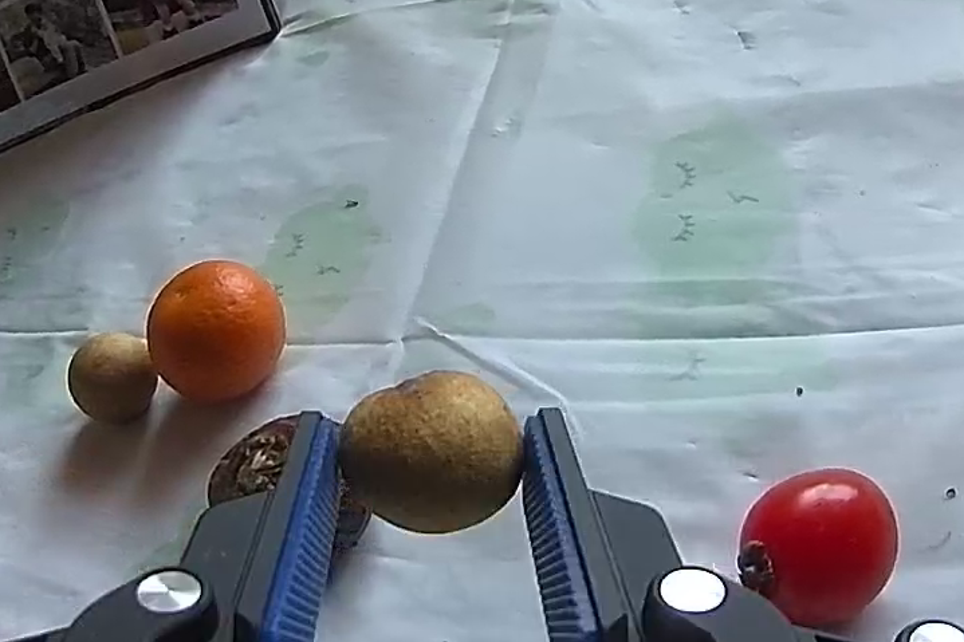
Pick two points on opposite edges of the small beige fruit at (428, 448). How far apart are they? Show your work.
Real span ≈ 2.3 cm
Opposite edges: (402, 382), (461, 529)
Span in the image = √((461 - 402)² + (529 - 382)²) = 158 px
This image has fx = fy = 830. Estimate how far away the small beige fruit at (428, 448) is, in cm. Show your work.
Distance from the camera = focal length · real span / span in the image = 830 · 2.3 / 158 = 12.1 cm
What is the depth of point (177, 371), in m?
0.209
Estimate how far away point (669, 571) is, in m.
0.078
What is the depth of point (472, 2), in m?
0.345
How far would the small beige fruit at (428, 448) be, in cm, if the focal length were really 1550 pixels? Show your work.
Distance from the camera = focal length · real span / span in the image = 1550 · 2.3 / 158 = 22.6 cm
